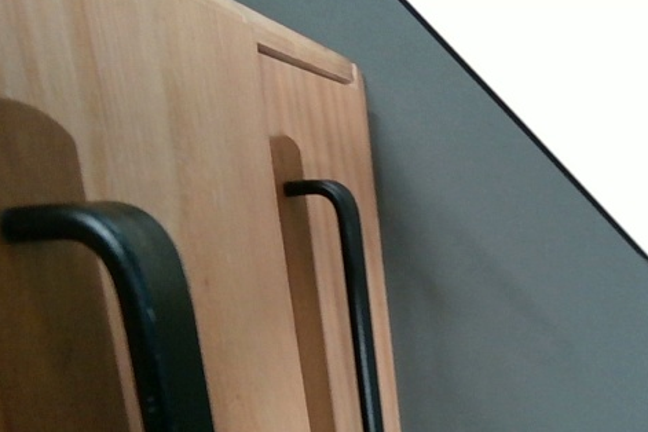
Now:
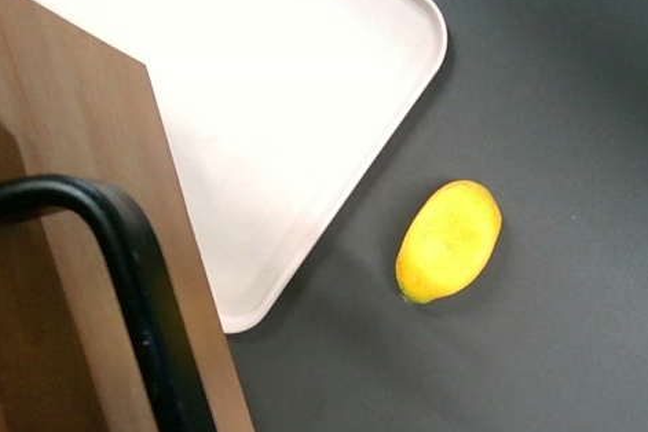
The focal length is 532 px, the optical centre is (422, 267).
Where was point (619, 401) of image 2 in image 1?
out of view
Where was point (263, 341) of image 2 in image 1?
out of view
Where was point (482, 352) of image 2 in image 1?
out of view
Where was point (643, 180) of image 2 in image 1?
out of view
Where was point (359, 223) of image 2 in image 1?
out of view
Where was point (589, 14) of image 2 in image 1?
out of view
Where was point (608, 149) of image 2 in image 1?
out of view
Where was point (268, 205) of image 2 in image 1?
out of view
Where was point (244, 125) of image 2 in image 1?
out of view
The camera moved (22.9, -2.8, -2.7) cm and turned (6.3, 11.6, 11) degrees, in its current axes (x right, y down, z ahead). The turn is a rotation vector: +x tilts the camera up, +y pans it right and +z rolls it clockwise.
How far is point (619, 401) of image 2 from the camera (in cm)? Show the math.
Same point in image 1: out of view, so can't triangulate
Depth by eye ~ 37.5 cm
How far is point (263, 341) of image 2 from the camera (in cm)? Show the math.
Same point in image 1: out of view, so can't triangulate
Depth by eye ~ 38.3 cm
